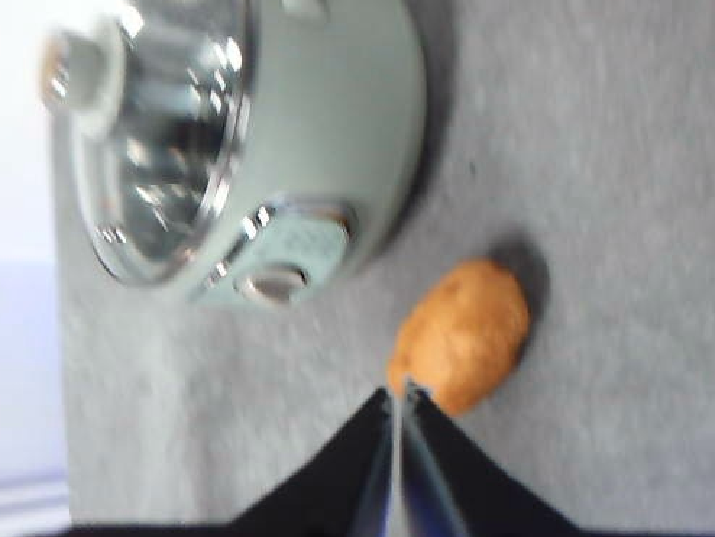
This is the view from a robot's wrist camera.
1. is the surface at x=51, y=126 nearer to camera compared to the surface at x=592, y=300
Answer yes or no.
No.
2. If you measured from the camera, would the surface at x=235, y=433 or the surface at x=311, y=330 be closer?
The surface at x=311, y=330.
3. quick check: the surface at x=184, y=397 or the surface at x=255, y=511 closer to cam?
The surface at x=255, y=511.
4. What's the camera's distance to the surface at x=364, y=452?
Approximately 9.9 cm.
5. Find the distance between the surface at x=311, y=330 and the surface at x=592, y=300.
Approximately 24.1 cm.
